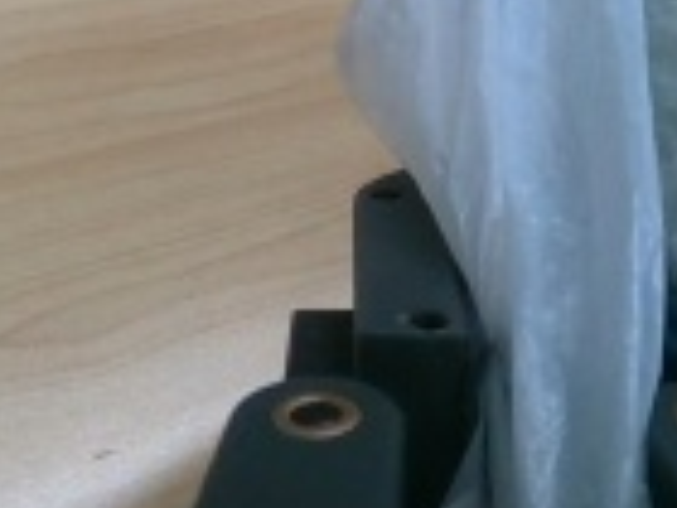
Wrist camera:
Prompt: If you stretched a string from point x=113, y=123 straight to point x=12, y=481, how long would it be? (in centimetres)
Response: about 11.7 cm

Prompt: Looking at this photo, what's the depth of point x=99, y=249? (in centimetres)
Response: about 28.9 cm

Prompt: Could you tell me how far apart point x=229, y=220 and point x=99, y=249 really are? (in centimetres)
Response: about 4.2 cm

Prompt: Using depth, how far is point x=55, y=481 from point x=205, y=283? (in centimetres)
Response: about 7.3 cm

Prompt: If I'm looking through this camera, how far away is point x=205, y=283? (in centimetres)
Response: about 29.8 cm

Prompt: Looking at this photo, what's the depth of point x=113, y=123? (in centimetres)
Response: about 31.6 cm

Prompt: Check if point x=229, y=220 is closer to camera than point x=12, y=481. Write 1 for yes and 0 for no.
Response: 0

